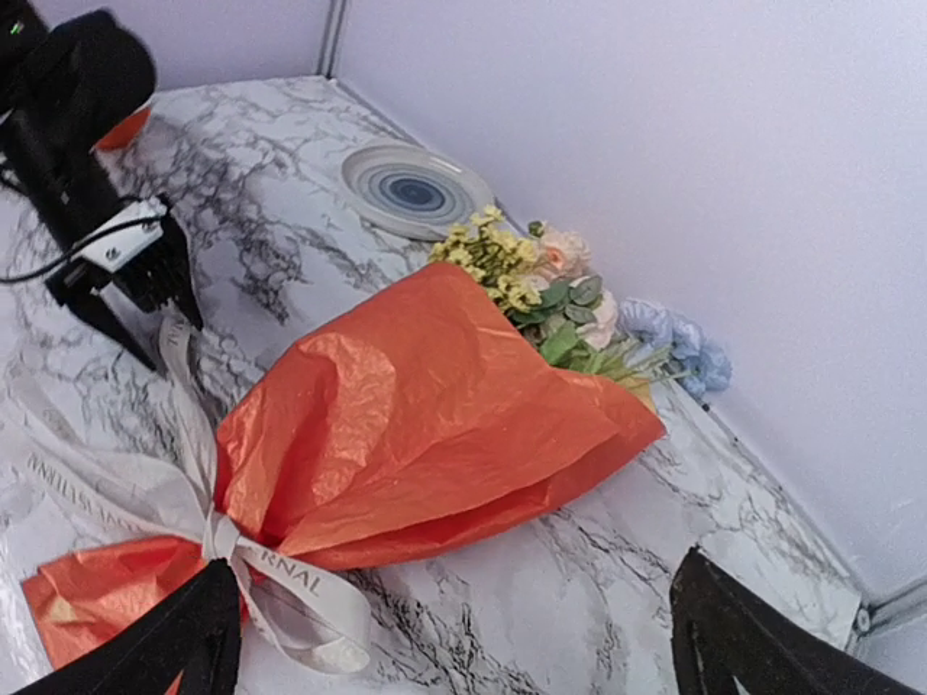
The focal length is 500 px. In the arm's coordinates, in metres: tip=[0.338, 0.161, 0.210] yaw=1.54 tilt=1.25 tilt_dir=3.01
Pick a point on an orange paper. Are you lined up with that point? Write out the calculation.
Orange paper: pixel (410, 433)
Going straight down, the gripper lands at: (350, 681)
Offset right in the image ≈ 0.020 m
Offset up in the image ≈ 0.149 m
Image right, in the arm's axes = (cos(yaw), sin(yaw)) = (cos(1.54), sin(1.54)) = (0.031, 1.000)
Image up, in the arm's axes = (-sin(yaw), cos(yaw)) = (-1.000, 0.031)
Move = offset right × image right + offset up × image up = 0.020 × (0.031, 1.000) + 0.149 × (-1.000, 0.031) = (-0.148, 0.025) m
New position = tip + move = (0.338, 0.161) + (-0.148, 0.025) = (0.190, 0.186) m
Length of the move = √((-0.148)² + 0.025²) = 0.150 m
Lined up (within 0.02 m)? 0.150 ≥ 0.02, so no
